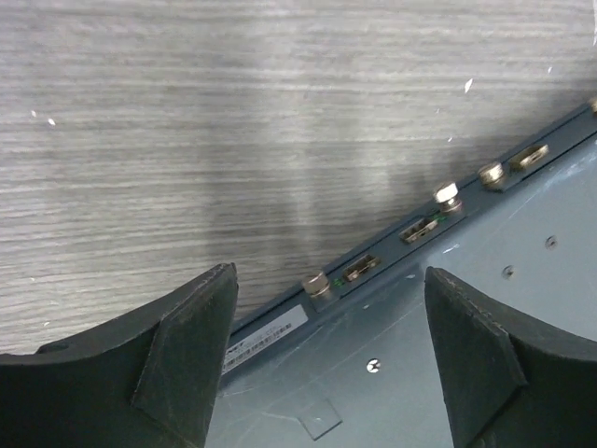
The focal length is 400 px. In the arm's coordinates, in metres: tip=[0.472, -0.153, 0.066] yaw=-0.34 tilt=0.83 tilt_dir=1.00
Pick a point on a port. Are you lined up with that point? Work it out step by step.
Port: at (367, 261)
Going straight down, the gripper lands at: (308, 258)
Error right in the picture ≈ 0.021 m
Error up in the picture ≈ 0.002 m
Picture right, in the arm's axes = (cos(yaw), sin(yaw)) = (cos(-0.34), sin(-0.34)) = (0.943, -0.333)
Picture up, in the arm's axes = (-sin(yaw), cos(yaw)) = (0.333, 0.943)
Move = error right × picture right + error up × picture up = 0.021 × (0.943, -0.333) + 0.002 × (0.333, 0.943) = (0.020, -0.005) m
New position = tip + move = (0.472, -0.153) + (0.020, -0.005) = (0.492, -0.158) m
Length of the move = √(0.020² + (-0.005)²) = 0.021 m
Lined up (within 0.02 m)? 0.021 ≥ 0.02, so no
